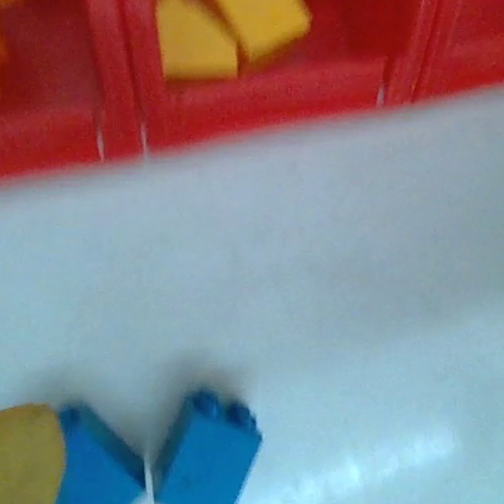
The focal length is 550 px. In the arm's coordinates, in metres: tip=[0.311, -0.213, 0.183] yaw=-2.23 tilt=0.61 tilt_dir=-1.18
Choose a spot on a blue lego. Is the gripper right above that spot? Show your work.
Blue lego: pixel (203, 462)
Going straight down, the gripper lands at: (194, 331)
Offset right in the picture ≈ 0.000 m
Offset up in the picture ≈ -0.049 m
Picture right, in the arm's axes = (cos(yaw), sin(yaw)) = (cos(-2.23), sin(-2.23)) = (-0.612, -0.790)
Picture up, in the arm's axes = (-sin(yaw), cos(yaw)) = (0.790, -0.612)
Move = offset right · picture right + offset up · picture up = 0.000 · (-0.612, -0.790) + (-0.049) · (0.790, -0.612) = (-0.039, 0.030) m
New position = tip + move = (0.311, -0.213) + (-0.039, 0.030) = (0.272, -0.183) m
Distance to move = √((-0.039)² + 0.030²) = 0.049 m
Lined up (within 0.02 m)? 0.049 ≥ 0.02, so no
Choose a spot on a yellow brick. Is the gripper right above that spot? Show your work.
Yellow brick: pixel (259, 3)
Going straight down, the gripper lands at: (194, 331)
Offset right in the picture ≈ 0.021 m
Offset up in the picture ≈ 0.139 m
Picture right, in the arm's axes = (cos(yaw), sin(yaw)) = (cos(-2.23), sin(-2.23)) = (-0.612, -0.790)
Picture up, in the arm's axes = (-sin(yaw), cos(yaw)) = (0.790, -0.612)
Move = offset right · picture right + offset up · picture up = 0.021 · (-0.612, -0.790) + 0.139 · (0.790, -0.612) = (0.097, -0.102) m
New position = tip + move = (0.311, -0.213) + (0.097, -0.102) = (0.408, -0.315) m
Distance to move = √(0.097² + (-0.102)²) = 0.141 m
Lined up (within 0.02 m)? 0.141 ≥ 0.02, so no
